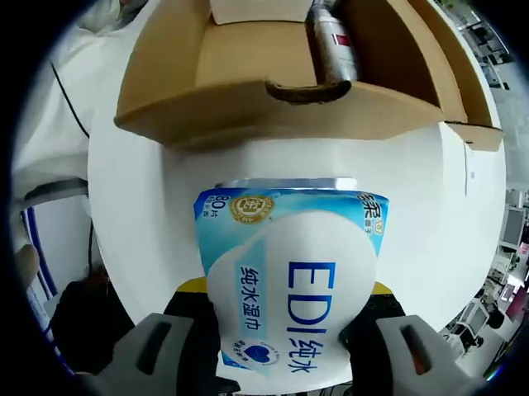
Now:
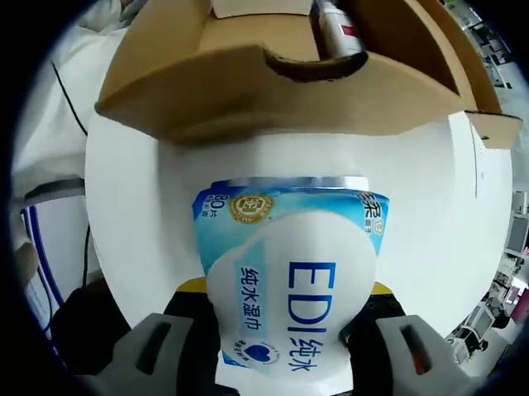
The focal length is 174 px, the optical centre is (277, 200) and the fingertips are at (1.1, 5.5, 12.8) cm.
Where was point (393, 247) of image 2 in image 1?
[390, 246]
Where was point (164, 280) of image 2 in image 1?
[166, 276]
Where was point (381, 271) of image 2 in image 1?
[380, 271]
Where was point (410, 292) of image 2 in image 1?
[408, 291]
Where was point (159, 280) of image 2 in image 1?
[161, 277]
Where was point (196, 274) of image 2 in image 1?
[196, 273]
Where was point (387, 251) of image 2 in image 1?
[385, 250]
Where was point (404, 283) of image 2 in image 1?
[402, 281]
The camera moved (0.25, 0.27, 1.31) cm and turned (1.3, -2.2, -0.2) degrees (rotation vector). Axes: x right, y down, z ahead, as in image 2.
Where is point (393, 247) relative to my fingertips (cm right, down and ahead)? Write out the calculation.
Same point in image 1: (390, 246)
Lens distortion: too large to triangulate
Depth by eye ≈ 13.8 cm
Right of the camera ≈ 11.3 cm
Down from the camera ≈ 4.5 cm
Offset = (right, down, depth) - fingertips = (11.3, 4.5, 13.8) - (1.1, 5.5, 12.8) = (10.2, -1.0, 1.0) cm
If I closed now, would that point be between the fingertips? no
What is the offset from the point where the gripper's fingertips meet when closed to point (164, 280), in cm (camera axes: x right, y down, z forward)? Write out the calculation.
Same point in image 1: (166, 276)
Lens distortion: too large to triangulate
Depth by eye ≈ 13.3 cm
Right of the camera ≈ -11.2 cm
Down from the camera ≈ 7.9 cm
Offset = (right, down, depth) - fingertips = (-11.2, 7.9, 13.3) - (1.1, 5.5, 12.8) = (-12.3, 2.4, 0.5) cm
If I closed now, would that point be between the fingertips? no
